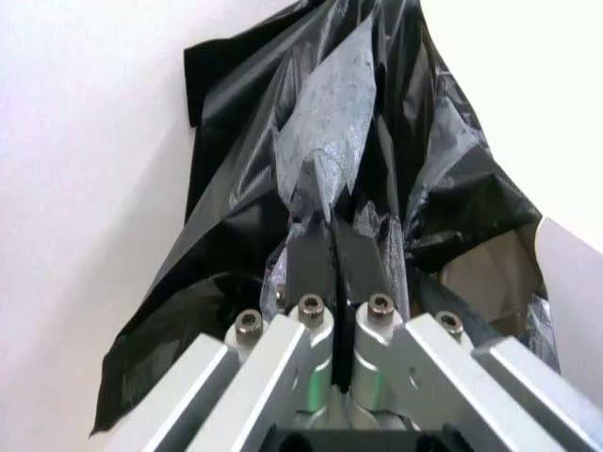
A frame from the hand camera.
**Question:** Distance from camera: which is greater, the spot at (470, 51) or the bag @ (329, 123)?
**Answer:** My answer is the spot at (470, 51).

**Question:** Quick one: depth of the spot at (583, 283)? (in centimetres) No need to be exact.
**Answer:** It's roughly 54 centimetres from the lens.

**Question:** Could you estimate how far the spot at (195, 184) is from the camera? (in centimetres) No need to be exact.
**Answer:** I'd estimate 29 centimetres.

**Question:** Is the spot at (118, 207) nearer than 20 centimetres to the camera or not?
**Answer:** No

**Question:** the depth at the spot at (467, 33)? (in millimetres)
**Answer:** 356 millimetres.

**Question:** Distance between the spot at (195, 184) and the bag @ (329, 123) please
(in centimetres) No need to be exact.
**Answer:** They're about 19 centimetres apart.

